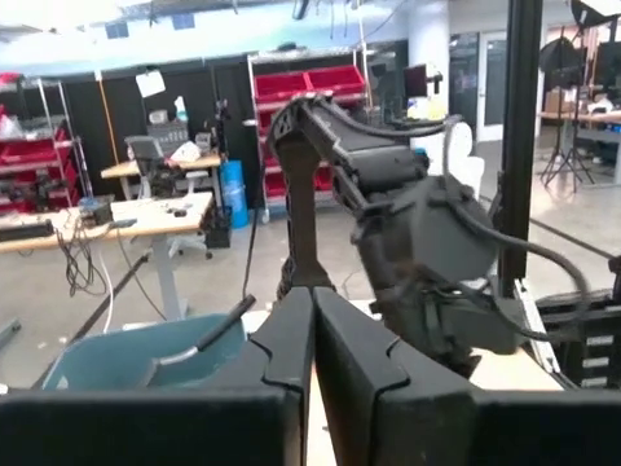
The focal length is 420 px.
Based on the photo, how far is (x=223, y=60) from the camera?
4.563m

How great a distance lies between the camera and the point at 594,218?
3.851m

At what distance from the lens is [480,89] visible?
5.155 metres

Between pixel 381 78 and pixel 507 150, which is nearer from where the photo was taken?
pixel 507 150

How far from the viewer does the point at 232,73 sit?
178.49 inches

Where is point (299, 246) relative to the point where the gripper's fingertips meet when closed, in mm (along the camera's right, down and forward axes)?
(-19, 2, 565)

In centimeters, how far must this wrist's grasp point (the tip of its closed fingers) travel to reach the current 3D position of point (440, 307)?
27.2

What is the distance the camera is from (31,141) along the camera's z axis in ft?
14.089

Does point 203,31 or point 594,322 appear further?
point 203,31

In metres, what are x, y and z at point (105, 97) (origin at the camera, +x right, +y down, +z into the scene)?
(-2.329, -1.536, 4.564)

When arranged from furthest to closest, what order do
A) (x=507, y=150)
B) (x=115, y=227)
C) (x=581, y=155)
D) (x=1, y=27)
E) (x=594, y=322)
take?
(x=581, y=155) → (x=1, y=27) → (x=115, y=227) → (x=594, y=322) → (x=507, y=150)

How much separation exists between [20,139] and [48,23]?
131.4 centimetres

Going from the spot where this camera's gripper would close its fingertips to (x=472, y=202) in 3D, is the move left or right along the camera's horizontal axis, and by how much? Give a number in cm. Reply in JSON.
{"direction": "right", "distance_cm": 11.8}

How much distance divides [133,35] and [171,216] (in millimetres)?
3626

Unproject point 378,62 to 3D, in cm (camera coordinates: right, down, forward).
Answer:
(73.8, -187.4, 470.1)

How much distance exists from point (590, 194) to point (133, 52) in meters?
5.214

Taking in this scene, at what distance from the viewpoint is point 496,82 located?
5.161 m

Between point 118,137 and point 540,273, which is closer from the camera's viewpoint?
point 540,273

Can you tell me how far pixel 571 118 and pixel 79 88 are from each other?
559.9 centimetres

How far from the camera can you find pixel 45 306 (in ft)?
9.854

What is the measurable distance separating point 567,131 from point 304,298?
603.8 cm

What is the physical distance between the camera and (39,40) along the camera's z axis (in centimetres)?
449.5

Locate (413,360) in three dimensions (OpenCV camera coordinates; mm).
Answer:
(16, 20, 68)

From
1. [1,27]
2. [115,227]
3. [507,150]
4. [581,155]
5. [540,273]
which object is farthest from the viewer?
[581,155]

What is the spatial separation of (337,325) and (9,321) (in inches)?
139.07

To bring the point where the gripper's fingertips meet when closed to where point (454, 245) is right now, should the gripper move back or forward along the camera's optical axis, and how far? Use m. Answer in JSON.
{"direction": "forward", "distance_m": 0.194}

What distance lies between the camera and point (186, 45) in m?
4.796
